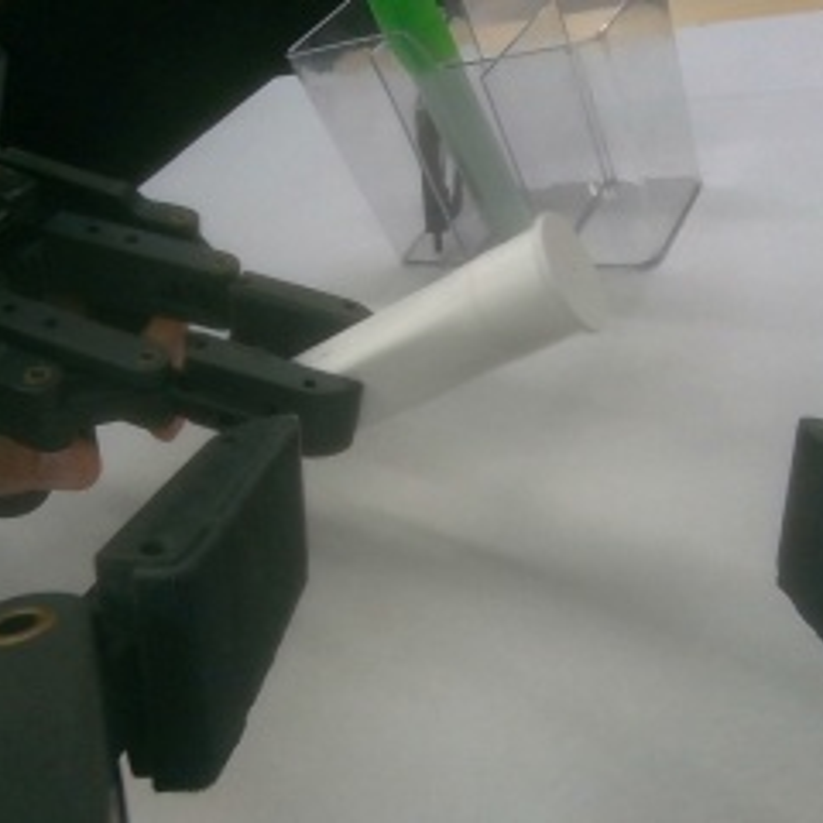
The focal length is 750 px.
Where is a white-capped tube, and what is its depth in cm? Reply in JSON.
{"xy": [519, 300], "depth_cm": 14.9}
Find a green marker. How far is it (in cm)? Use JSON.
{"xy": [498, 190], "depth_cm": 27.9}
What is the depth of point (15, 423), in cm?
15.8
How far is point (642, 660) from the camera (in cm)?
17.6
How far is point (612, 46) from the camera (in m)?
0.223
